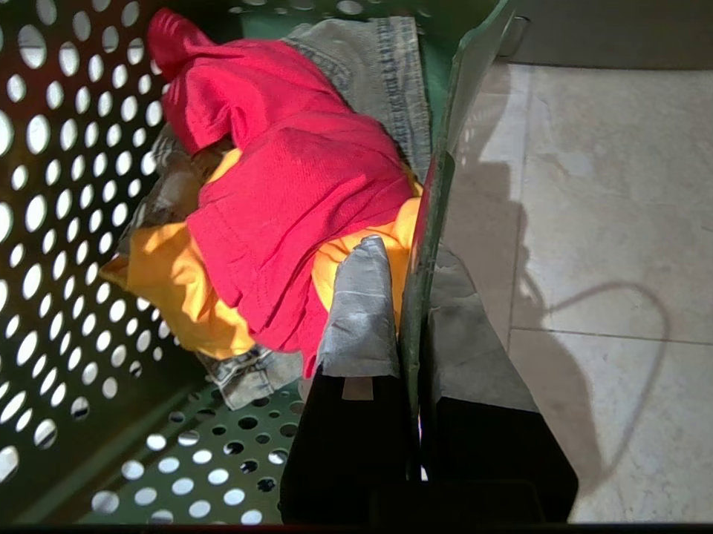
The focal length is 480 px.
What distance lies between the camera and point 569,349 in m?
0.710

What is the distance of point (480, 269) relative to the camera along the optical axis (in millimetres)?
721

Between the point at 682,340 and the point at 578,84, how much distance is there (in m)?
0.402

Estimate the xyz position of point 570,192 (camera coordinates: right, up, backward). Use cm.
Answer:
(31.2, 11.0, -69.9)

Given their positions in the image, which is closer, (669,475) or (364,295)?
(364,295)

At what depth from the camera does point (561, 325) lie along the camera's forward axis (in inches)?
27.96

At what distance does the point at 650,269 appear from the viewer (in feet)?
2.264

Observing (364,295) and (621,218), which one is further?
(621,218)

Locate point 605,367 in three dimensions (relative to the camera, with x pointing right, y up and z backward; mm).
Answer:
(368, -149, -704)

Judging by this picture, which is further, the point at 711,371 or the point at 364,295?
the point at 711,371

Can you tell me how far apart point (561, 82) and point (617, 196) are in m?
0.185

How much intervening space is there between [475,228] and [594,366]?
0.887 feet

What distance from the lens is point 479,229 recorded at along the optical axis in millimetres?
720

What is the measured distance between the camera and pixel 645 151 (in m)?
0.683

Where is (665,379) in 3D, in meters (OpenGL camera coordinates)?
(0.452, -0.165, -0.694)

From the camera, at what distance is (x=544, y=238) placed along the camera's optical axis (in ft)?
2.322

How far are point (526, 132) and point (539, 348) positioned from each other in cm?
32.2

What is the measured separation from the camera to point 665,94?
0.676 meters

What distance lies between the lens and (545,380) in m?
0.716

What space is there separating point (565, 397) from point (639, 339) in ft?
0.449

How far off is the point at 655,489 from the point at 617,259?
350mm
